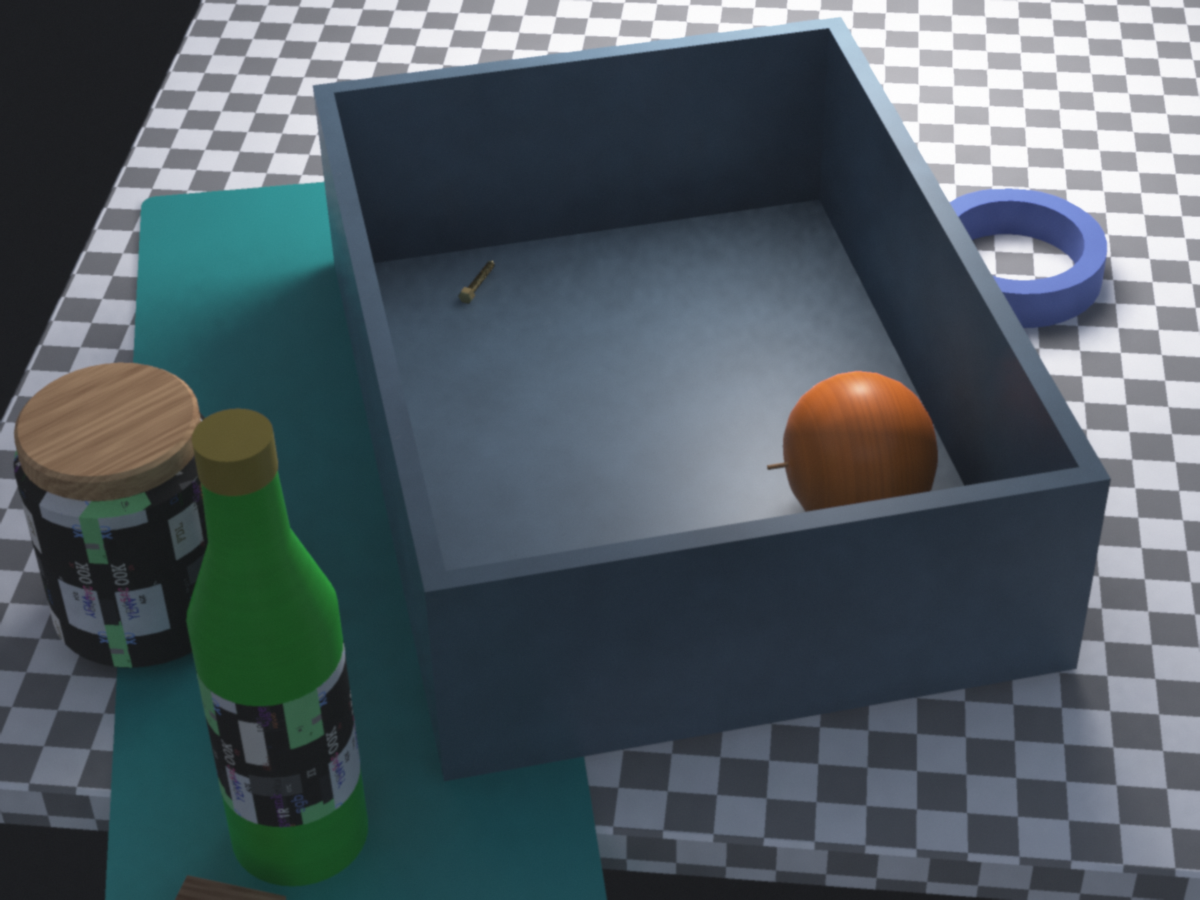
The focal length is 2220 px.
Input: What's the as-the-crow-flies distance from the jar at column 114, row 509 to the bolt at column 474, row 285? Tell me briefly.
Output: I'd say 0.3 meters.
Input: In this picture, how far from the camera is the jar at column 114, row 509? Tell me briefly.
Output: I'd say 1.0 meters.
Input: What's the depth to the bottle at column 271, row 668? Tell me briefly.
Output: It's roughly 0.9 meters from the lens.
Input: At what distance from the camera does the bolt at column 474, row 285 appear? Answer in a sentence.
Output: The camera is 1.3 meters from the bolt at column 474, row 285.
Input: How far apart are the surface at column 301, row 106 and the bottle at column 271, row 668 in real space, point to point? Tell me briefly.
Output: Approximately 0.6 meters.
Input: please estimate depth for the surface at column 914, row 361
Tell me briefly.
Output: Depth: 1.2 meters.
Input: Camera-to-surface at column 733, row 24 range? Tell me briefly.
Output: Looks like 1.5 meters.
